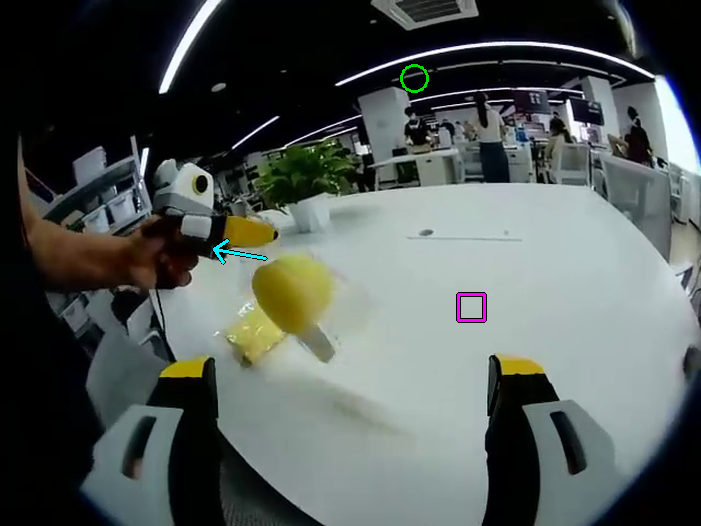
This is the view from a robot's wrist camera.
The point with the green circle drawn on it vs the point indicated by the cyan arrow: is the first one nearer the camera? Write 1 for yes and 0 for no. 0
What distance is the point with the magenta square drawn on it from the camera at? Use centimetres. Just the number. 30.6
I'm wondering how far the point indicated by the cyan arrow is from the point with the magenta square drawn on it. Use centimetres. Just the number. 34.4
